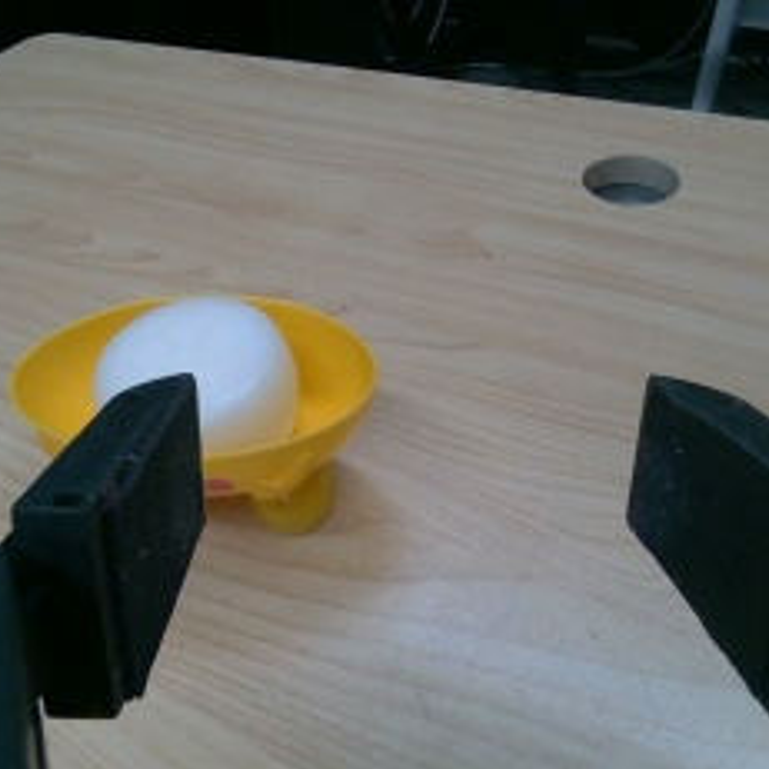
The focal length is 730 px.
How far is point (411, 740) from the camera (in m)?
0.206
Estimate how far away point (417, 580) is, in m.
0.240
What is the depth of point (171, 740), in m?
0.214
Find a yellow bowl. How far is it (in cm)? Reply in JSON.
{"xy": [284, 474], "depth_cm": 22.4}
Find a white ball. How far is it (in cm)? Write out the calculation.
Pixel: (211, 337)
Opposite edges: (121, 330), (293, 408)
Size in pixels = √((293 − 121)² + (408 − 330)²) = 189 px
True size ≈ 6.5 cm
Distance from the camera = focal length × true size / size in pixels = 730 × 6.5 / 189 = 25.1 cm
